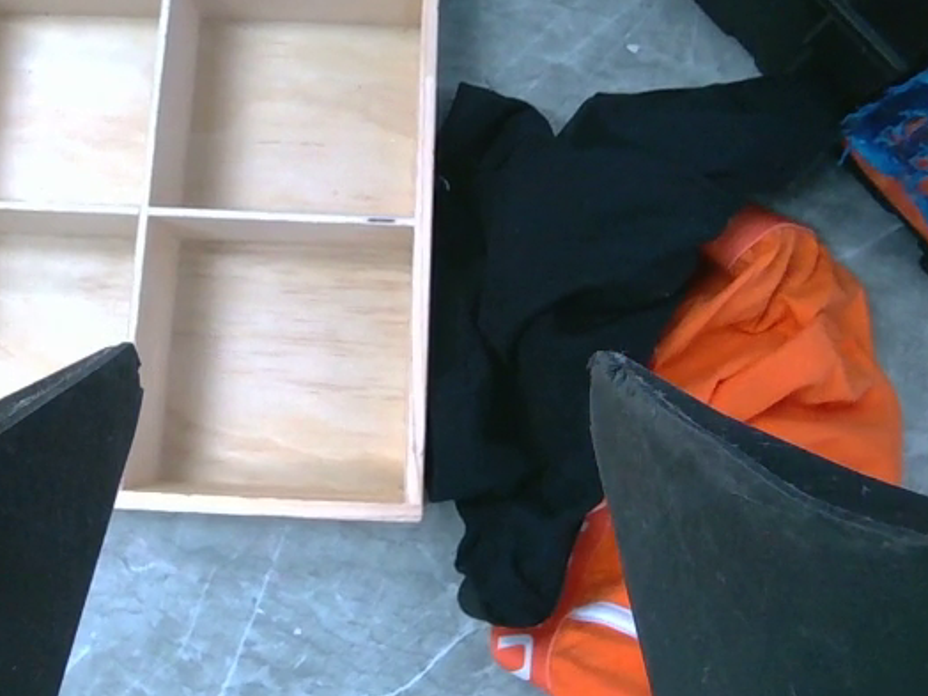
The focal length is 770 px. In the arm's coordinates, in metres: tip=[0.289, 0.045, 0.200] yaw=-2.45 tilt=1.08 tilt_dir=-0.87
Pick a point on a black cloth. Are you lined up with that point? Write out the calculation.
Black cloth: pixel (578, 241)
Where the gripper would land, going straight down: (386, 406)
Gap right in the picture ≈ 0.071 m
Gap up in the picture ≈ 0.056 m
Picture right, in the arm's axes = (cos(yaw), sin(yaw)) = (cos(-2.45), sin(-2.45)) = (-0.770, -0.638)
Picture up, in the arm's axes = (-sin(yaw), cos(yaw)) = (0.638, -0.770)
Move = gap right × picture right + gap up × picture up = 0.071 × (-0.770, -0.638) + 0.056 × (0.638, -0.770) = (-0.019, -0.088) m
New position = tip + move = (0.289, 0.045) + (-0.019, -0.088) = (0.270, -0.043) m
Length of the move = √((-0.019)² + (-0.088)²) = 0.090 m
Lined up (within 0.02 m)? 0.090 ≥ 0.02, so no
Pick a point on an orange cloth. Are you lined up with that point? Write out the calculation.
Orange cloth: pixel (774, 349)
Where the gripper would land, going straight down: (386, 406)
Gap right in the picture ≈ 0.152 m
Gap up in the picture ≈ 0.020 m
Picture right, in the arm's axes = (cos(yaw), sin(yaw)) = (cos(-2.45), sin(-2.45)) = (-0.770, -0.638)
Picture up, in the arm's axes = (-sin(yaw), cos(yaw)) = (0.638, -0.770)
Move = gap right × picture right + gap up × picture up = 0.152 × (-0.770, -0.638) + 0.020 × (0.638, -0.770) = (-0.104, -0.112) m
New position = tip + move = (0.289, 0.045) + (-0.104, -0.112) = (0.185, -0.067) m
Length of the move = √((-0.104)² + (-0.112)²) = 0.153 m
Lined up (within 0.02 m)? 0.153 ≥ 0.02, so no
